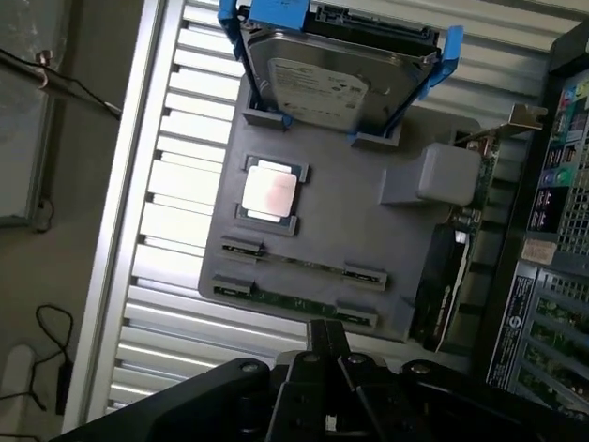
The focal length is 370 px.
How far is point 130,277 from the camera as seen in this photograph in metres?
0.346

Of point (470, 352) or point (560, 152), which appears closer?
point (560, 152)

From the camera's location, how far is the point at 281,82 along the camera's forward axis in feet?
0.780

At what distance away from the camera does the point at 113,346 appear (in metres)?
0.346

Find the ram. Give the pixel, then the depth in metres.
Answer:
[295,299], 0.328 metres

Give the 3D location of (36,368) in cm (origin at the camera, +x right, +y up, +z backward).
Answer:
(-88.3, -50.3, -124.1)

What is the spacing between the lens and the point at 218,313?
34.2cm

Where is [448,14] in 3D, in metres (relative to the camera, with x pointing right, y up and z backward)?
(0.139, 0.185, -0.331)

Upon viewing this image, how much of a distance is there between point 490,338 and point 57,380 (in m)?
1.412

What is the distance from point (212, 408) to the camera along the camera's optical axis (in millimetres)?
90

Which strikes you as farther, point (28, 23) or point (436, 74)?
point (28, 23)

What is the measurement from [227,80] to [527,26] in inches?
10.75

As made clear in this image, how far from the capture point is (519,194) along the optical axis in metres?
0.312

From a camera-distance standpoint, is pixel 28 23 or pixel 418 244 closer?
pixel 418 244

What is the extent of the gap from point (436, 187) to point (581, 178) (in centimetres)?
15.4

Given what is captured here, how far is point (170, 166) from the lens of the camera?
0.340 m

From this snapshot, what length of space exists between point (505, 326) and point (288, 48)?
0.948 ft

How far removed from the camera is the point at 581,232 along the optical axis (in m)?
0.253
